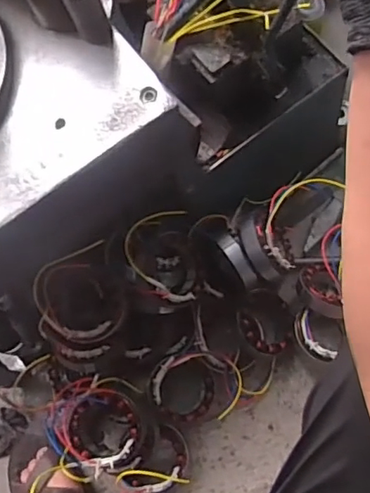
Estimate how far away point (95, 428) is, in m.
0.794
